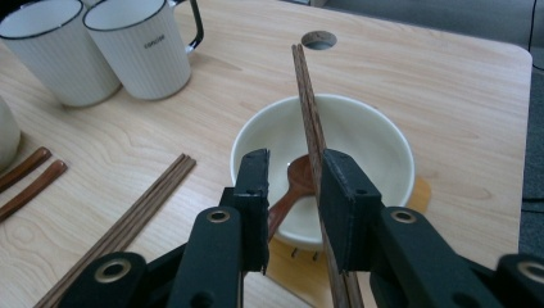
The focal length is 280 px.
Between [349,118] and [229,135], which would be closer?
[349,118]

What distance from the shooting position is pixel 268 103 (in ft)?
1.057

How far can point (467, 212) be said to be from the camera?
0.739ft

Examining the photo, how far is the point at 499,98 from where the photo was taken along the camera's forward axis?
29.7 centimetres

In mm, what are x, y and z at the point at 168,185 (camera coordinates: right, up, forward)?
(-96, -30, 262)

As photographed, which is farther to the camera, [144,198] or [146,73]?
[146,73]

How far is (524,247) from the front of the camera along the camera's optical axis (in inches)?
30.14

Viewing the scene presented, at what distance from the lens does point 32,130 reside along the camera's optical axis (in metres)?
0.330

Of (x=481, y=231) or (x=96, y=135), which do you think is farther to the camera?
(x=96, y=135)

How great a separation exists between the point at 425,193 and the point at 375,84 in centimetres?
14.7

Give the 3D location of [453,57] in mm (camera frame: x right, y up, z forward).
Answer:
(227, 121, 344)

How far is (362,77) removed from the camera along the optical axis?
1.103 ft

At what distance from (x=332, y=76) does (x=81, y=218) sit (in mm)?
306

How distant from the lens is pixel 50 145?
1.022 feet

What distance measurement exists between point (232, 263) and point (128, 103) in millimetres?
345

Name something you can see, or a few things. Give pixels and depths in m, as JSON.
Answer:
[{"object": "orange coaster", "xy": [421, 193], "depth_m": 0.236}, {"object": "brown spoon", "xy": [291, 189], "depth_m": 0.188}, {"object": "small white bowl", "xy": [377, 137], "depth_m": 0.211}, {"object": "table", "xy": [449, 90], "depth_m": 0.311}]

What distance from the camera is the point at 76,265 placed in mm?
223

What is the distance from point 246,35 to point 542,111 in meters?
1.220
